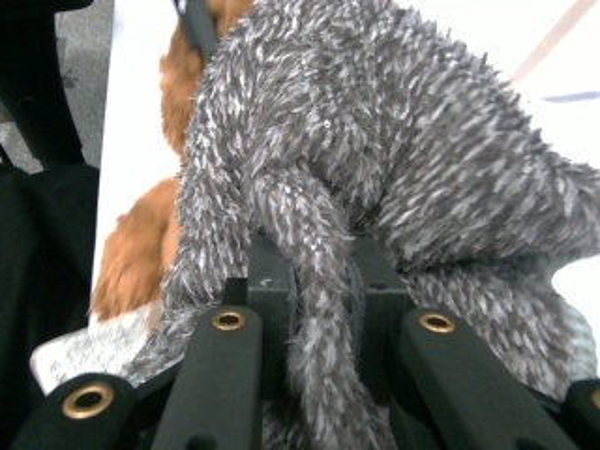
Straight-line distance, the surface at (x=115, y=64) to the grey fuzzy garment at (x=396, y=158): 297 mm.
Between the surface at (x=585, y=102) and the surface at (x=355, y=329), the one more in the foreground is the surface at (x=355, y=329).
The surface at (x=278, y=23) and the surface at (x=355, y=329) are 81 mm apart.
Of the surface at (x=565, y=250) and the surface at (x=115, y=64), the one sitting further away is the surface at (x=115, y=64).
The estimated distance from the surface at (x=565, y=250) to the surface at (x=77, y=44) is 1586 mm.
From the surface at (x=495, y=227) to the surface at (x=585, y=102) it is 263 mm.
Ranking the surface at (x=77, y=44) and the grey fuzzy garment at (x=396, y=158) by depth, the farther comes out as the surface at (x=77, y=44).
